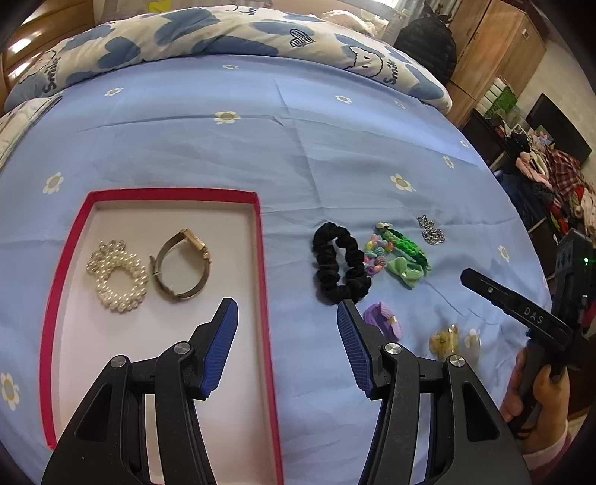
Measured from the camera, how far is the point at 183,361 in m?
0.07

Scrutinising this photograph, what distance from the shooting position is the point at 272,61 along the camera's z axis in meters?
0.54

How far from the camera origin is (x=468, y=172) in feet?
1.69

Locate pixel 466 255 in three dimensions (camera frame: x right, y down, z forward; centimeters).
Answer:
(30.9, 1.7, 30.8)

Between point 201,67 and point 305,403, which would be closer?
point 305,403

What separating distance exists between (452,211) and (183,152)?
0.49 m

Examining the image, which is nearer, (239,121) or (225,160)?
(225,160)

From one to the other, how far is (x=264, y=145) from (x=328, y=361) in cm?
29.7

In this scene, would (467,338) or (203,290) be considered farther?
(467,338)

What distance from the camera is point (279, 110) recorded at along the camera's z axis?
15.32 inches

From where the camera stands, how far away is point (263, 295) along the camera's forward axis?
0.618ft

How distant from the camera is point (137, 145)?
0.891 ft

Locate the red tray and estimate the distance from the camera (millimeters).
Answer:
(259, 261), 208 millimeters

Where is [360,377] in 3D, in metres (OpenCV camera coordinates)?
(0.027, 0.049, 0.072)

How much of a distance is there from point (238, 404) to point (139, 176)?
285mm

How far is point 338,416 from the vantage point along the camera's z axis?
0.520ft

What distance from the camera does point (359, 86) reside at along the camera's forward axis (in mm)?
610

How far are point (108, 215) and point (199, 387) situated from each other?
24.7 cm
